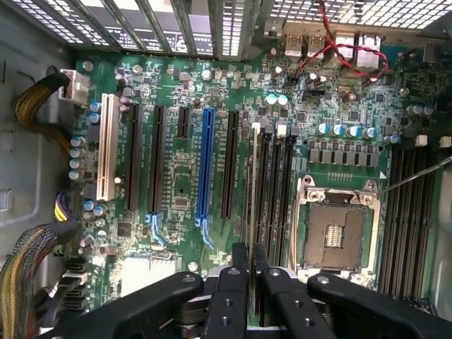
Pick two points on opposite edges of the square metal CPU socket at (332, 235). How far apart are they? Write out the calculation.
Physical span ≈ 4.9 cm
Edges: (306, 233), (362, 239)
Span in pixels = √((362 - 306)² + (239 - 233)²) = 56 px
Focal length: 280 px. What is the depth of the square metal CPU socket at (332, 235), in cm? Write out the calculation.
Distance from the camera = focal length · physical span / span in pixels = 280 · 4.9 / 56 = 24.5 cm
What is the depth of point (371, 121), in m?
0.24
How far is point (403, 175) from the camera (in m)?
0.23
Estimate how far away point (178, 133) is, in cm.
22.6
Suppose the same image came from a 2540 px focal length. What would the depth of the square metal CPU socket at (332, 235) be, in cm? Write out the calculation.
Distance from the camera = focal length · physical span / span in pixels = 2540 · 4.9 / 56 = 222.2 cm
